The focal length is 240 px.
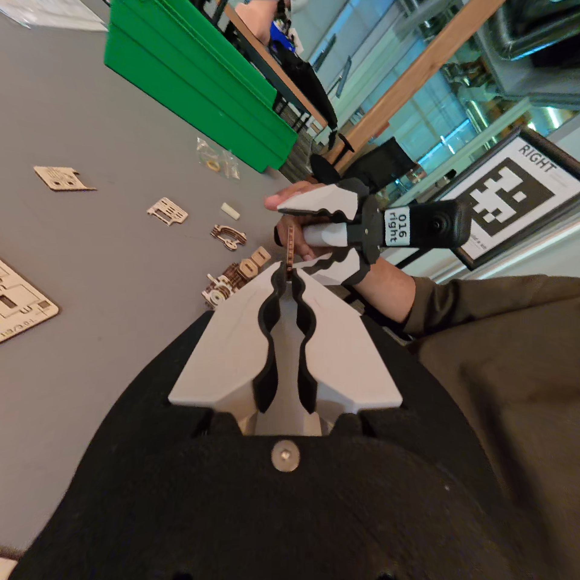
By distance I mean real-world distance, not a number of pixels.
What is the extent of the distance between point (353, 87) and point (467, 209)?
6.21 meters

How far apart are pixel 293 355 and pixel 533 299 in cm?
36.1

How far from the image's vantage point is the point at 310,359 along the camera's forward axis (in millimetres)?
76

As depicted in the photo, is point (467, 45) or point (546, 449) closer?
point (546, 449)

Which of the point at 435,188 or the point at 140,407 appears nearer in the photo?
the point at 140,407

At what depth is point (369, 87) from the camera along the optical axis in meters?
4.62

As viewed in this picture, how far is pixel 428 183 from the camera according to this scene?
342.8cm

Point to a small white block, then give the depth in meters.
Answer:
[230,211], 0.327 meters

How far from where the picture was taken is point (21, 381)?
0.398ft

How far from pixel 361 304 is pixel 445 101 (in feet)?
21.71

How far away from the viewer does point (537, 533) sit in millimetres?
202

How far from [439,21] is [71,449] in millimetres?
5987

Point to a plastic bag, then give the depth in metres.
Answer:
(218,158), 0.380 metres

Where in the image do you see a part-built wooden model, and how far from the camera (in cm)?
[230,281], 22.0 cm

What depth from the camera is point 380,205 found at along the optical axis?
4.12 m

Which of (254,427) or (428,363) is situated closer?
(254,427)

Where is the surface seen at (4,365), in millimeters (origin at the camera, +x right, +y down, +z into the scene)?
(-141, 37, 121)

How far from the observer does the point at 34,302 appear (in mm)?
139

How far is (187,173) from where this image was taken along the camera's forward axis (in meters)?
0.32

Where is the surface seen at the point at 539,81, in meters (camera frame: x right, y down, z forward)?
(2.854, -2.385, 2.778)
